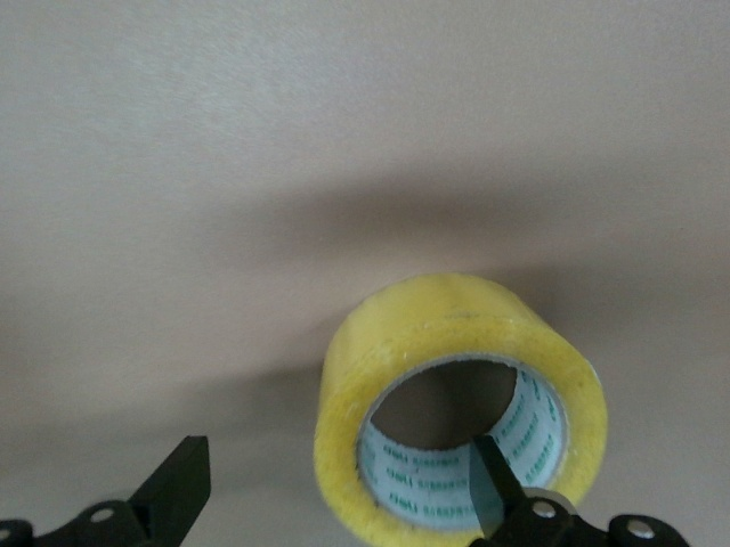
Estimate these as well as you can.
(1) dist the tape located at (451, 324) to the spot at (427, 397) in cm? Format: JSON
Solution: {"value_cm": 7.3}
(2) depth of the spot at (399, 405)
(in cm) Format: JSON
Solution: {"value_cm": 20.4}
